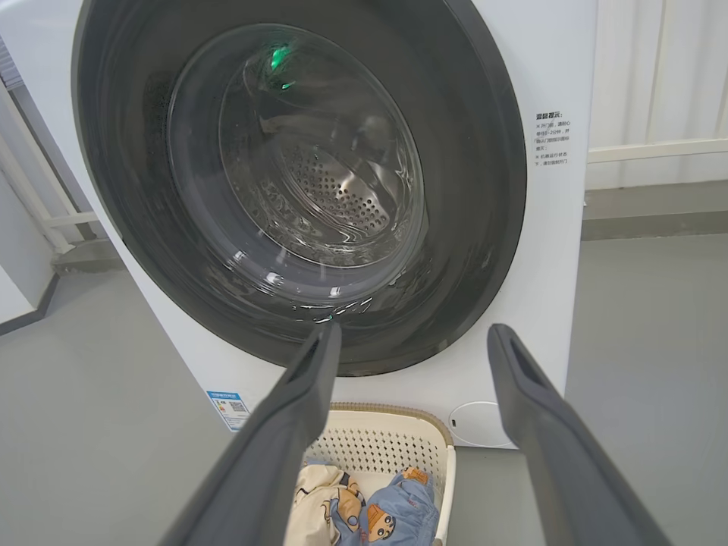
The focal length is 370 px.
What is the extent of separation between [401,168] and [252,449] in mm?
374

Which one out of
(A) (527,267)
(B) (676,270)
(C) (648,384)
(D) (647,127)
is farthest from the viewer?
(D) (647,127)

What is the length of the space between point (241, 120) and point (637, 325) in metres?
0.817

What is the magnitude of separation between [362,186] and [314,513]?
0.408 m

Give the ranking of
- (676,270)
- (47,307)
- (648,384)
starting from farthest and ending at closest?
(47,307) > (676,270) > (648,384)

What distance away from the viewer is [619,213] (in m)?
1.024

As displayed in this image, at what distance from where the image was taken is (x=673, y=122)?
97.9 cm

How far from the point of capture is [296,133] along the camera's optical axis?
43.8 centimetres

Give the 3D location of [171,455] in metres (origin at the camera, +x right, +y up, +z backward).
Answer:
(-0.352, -0.335, -0.724)

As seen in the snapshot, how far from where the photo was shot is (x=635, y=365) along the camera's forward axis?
65.1cm

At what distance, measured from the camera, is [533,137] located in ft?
1.058

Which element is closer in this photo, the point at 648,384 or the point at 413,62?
the point at 413,62

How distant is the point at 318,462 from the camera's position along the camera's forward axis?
0.592 meters

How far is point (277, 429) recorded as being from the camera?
7.3cm

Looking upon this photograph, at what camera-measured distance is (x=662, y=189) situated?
1.089m

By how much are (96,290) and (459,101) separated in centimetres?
151.6

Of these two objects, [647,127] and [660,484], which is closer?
[660,484]

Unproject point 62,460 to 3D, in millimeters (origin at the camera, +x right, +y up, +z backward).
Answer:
(-581, -363, -764)

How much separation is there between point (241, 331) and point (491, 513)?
0.420 metres

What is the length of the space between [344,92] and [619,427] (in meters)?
0.628

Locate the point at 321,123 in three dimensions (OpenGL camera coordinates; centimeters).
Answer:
(-4.6, 16.4, -41.9)

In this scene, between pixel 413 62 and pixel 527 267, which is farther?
pixel 527 267

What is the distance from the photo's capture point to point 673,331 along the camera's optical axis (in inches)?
27.39
